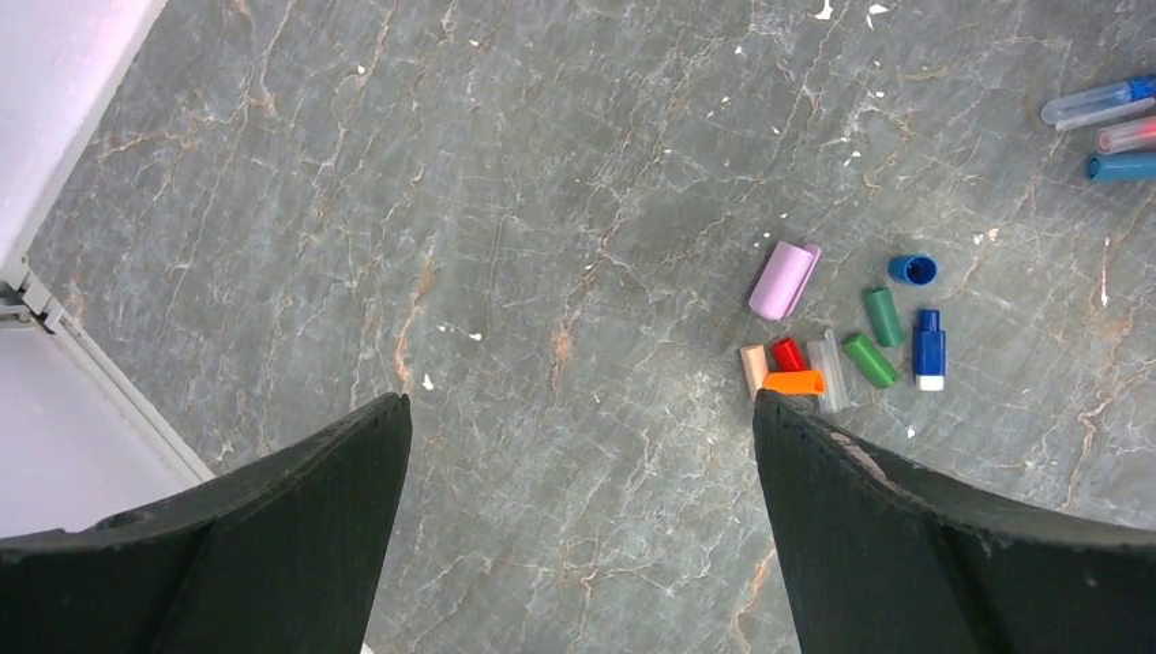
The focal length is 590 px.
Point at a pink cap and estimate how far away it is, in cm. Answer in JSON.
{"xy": [792, 262], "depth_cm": 30.3}
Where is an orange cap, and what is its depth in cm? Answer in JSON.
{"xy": [804, 382], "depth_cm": 30.7}
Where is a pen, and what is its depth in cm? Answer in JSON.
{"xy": [1114, 101], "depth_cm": 27.0}
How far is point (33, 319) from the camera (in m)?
0.491
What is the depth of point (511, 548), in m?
0.385
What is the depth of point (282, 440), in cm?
42.2
